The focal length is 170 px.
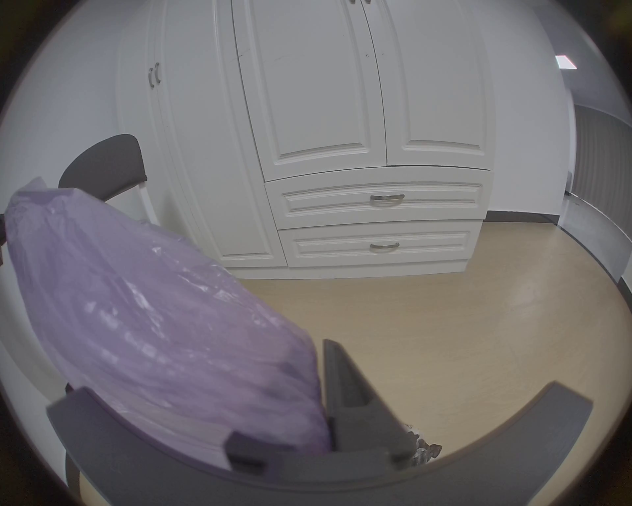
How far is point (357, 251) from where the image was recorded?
64.4 centimetres

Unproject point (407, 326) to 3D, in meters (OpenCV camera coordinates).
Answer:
(0.297, 0.239, 0.490)

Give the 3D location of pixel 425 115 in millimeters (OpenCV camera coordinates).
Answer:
(315, -395, 351)

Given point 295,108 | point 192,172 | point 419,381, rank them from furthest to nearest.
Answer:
point 192,172
point 295,108
point 419,381

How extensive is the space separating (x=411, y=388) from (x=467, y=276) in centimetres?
55.6

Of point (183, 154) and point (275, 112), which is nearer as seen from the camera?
point (275, 112)

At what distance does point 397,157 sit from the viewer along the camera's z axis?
43.8cm

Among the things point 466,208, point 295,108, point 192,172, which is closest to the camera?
point 295,108

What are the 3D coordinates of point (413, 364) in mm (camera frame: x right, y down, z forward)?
(273, 309, 385)

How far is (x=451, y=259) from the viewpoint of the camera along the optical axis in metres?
0.586

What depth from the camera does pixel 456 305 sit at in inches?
19.75

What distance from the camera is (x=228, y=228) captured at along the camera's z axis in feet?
2.203

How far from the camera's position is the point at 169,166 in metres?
0.537

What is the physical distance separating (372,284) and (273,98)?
2.458 feet

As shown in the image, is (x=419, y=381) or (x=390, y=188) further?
(x=390, y=188)

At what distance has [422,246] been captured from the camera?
0.584 metres

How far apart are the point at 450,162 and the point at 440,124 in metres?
0.120

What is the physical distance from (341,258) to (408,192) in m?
0.343

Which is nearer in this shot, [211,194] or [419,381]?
[419,381]

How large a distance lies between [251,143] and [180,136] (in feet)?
1.075

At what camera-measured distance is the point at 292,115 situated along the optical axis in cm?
41.3

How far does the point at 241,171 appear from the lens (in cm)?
52.9

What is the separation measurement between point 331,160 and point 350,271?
44.2 cm
